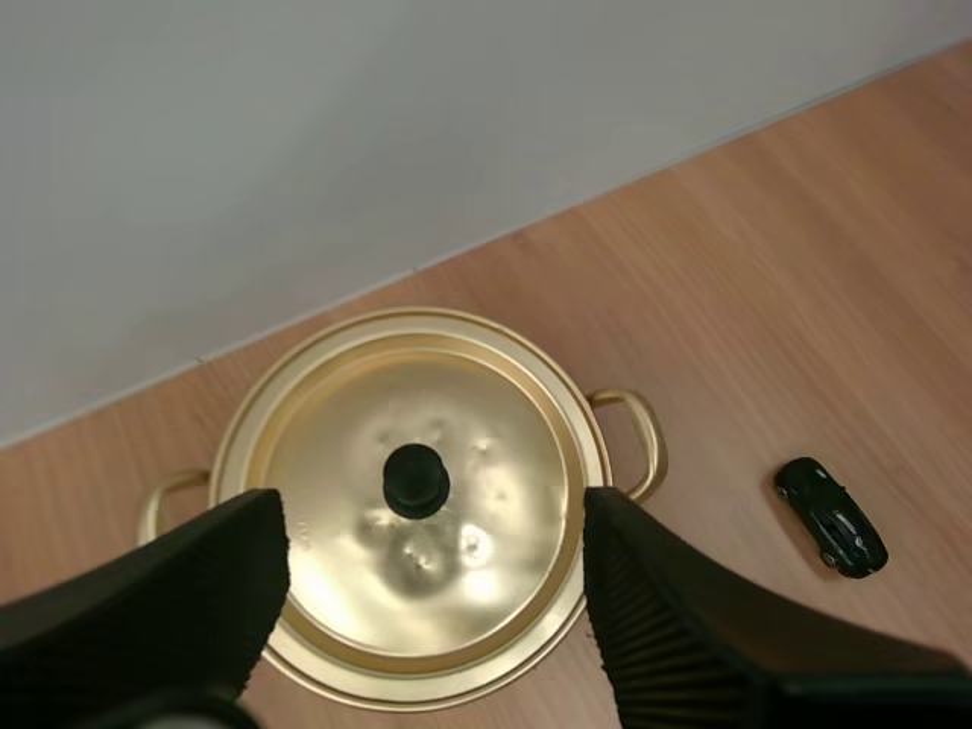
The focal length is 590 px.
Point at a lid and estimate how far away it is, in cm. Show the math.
Location: (463, 456)
Edges: (350, 321), (487, 693)
Span in the image = sqrt((487 - 350)**2 + (693 - 321)**2) = 396 px
True span ~ 16.7 cm
Distance from the camera = focal length * true span / span in the image = 590 * 16.7 / 396 = 24.9 cm
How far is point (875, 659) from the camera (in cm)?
5.6
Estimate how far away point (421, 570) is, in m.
0.236
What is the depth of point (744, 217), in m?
0.415
